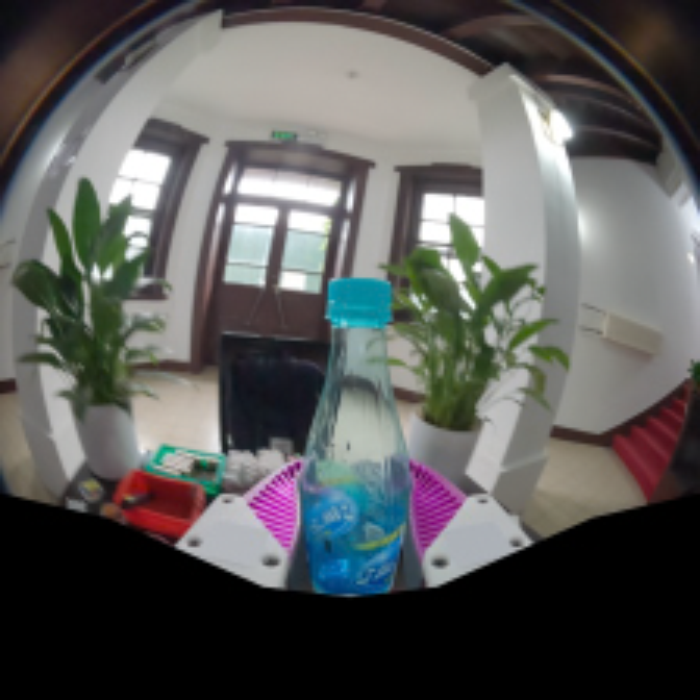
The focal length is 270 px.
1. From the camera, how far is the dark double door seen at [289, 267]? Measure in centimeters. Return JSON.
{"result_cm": 323.9}
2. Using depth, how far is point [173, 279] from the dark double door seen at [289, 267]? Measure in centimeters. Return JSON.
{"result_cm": 144.4}
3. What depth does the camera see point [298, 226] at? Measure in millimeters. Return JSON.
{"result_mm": 3160}
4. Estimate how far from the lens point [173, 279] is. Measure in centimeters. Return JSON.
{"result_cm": 254.7}
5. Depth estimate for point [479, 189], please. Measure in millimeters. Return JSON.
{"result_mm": 2457}
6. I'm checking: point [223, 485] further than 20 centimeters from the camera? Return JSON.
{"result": true}
